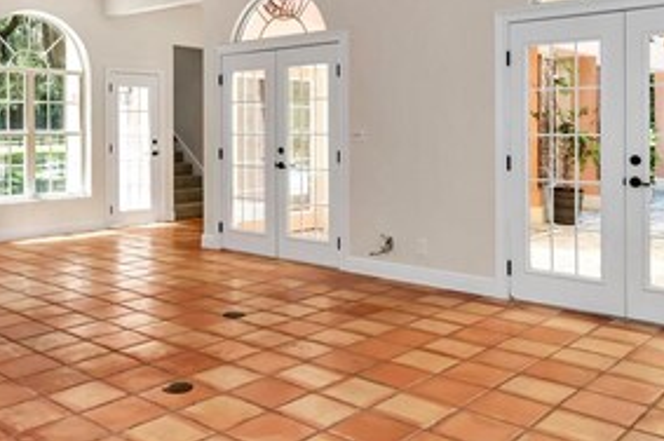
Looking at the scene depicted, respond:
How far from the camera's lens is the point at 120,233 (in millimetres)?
8409

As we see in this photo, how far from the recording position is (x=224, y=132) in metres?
7.25

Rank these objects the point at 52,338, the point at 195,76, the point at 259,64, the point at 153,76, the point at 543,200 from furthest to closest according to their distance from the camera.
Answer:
the point at 195,76
the point at 153,76
the point at 259,64
the point at 543,200
the point at 52,338

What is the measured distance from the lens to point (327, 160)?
6471 mm

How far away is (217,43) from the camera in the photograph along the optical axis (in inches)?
283

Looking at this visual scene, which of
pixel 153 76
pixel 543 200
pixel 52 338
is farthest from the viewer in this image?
pixel 153 76

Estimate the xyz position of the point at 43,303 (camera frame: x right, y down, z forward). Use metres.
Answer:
(-2.03, 0.57, 5.15)

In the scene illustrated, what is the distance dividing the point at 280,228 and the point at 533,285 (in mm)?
2464

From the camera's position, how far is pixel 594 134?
4.91 meters

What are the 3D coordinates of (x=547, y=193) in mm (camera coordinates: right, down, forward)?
(1470, -207, 5207)

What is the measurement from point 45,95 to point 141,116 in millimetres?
1262

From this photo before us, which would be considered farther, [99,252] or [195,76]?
[195,76]

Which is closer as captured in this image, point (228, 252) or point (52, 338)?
point (52, 338)

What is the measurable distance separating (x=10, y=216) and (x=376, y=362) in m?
5.42

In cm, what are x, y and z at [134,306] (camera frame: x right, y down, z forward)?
(-137, 58, 513)

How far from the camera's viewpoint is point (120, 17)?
8.54 m

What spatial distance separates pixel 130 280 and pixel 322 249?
1685 millimetres

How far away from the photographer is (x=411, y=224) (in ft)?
19.5

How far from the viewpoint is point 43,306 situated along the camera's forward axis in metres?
5.08

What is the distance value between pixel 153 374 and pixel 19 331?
4.01ft

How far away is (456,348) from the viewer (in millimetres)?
4275

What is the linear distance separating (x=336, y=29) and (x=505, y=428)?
3.93m
